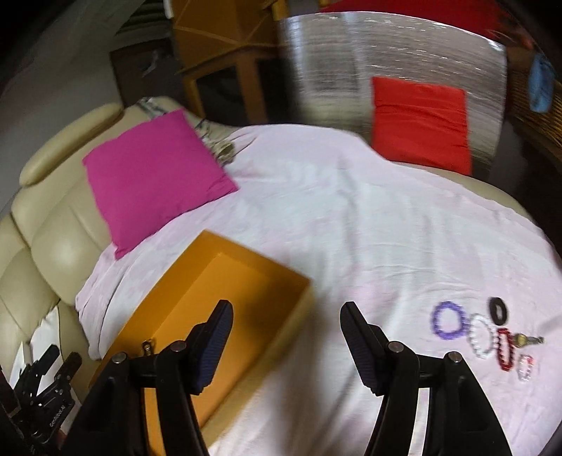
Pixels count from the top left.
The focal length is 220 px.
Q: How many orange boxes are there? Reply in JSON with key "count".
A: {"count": 1}
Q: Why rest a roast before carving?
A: Resting helps the meat keep its juices when it is cut.
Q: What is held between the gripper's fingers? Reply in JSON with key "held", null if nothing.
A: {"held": null}
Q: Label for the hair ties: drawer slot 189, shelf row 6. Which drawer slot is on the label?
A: The label says drawer slot 189.
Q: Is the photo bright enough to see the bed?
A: Yes, the bed is well lit and easy to see.
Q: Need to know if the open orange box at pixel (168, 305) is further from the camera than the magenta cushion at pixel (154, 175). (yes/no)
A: no
